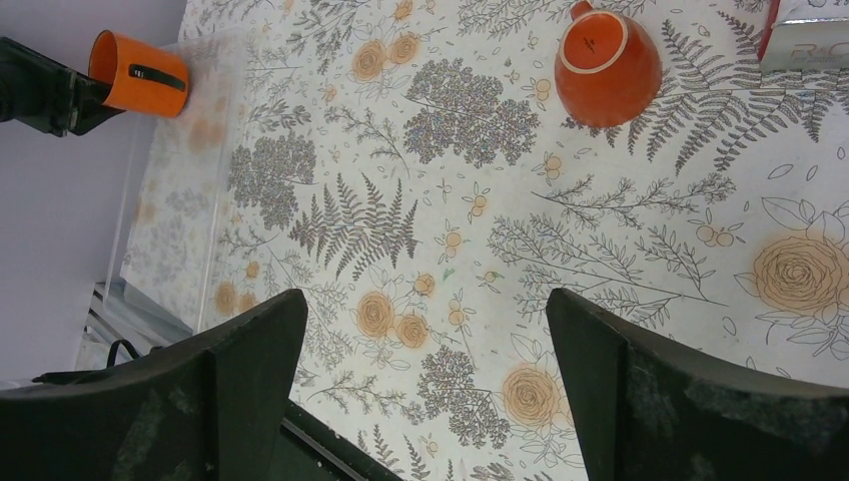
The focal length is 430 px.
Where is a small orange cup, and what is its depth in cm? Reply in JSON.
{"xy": [145, 72], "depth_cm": 51.2}
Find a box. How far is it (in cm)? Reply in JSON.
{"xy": [806, 32], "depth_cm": 21.1}
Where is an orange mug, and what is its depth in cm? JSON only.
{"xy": [609, 74], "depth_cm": 24.5}
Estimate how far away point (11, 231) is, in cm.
56.5
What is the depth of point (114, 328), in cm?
62.0
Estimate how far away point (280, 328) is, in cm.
12.5
